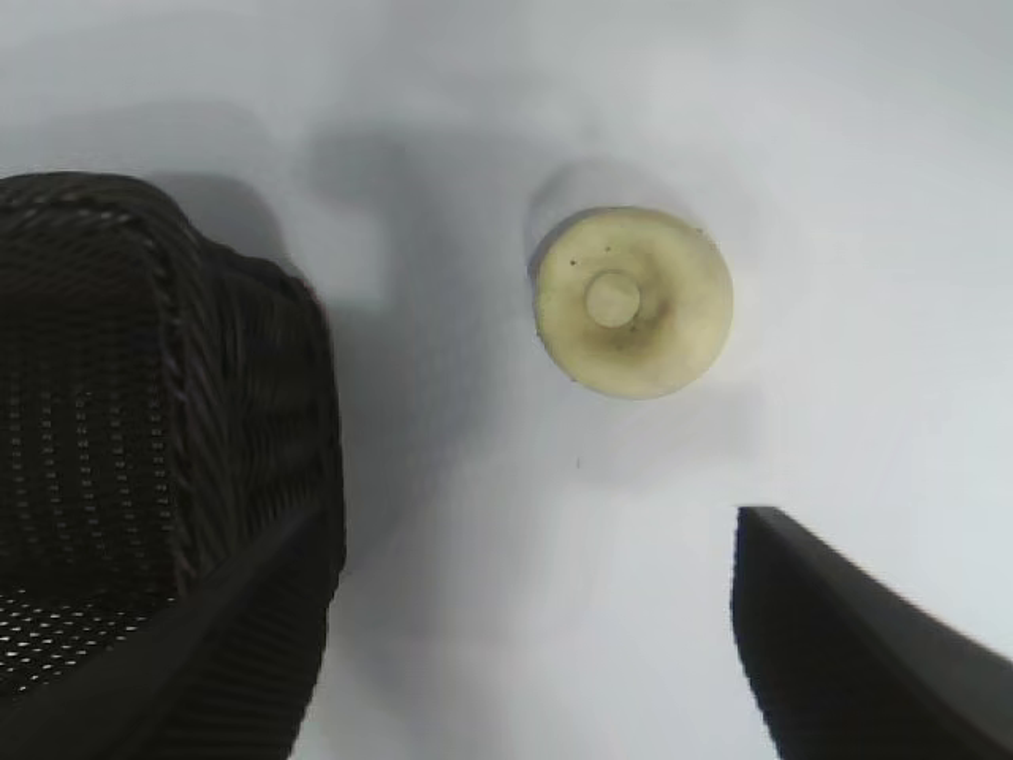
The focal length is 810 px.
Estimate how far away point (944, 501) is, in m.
0.250
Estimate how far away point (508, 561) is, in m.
0.300
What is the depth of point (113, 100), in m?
0.361
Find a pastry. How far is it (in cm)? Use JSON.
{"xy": [633, 303], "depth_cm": 25.3}
